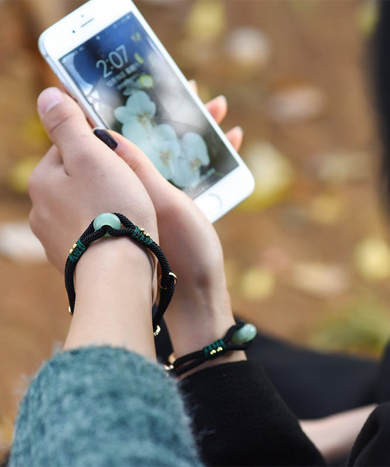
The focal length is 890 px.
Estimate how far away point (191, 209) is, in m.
0.475
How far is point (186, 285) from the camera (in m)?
0.485
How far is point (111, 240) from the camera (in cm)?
41.4
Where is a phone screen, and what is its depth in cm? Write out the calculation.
Pixel: (149, 105)
Opposite edges: (92, 37), (214, 183)
Size in the image = √((214 − 92)² + (183 − 37)²) = 190 px
True size ≈ 11.3 cm
Depth = focal length × true size ÷ size in the image = 890 × 11.3 ÷ 190 = 52.9 cm
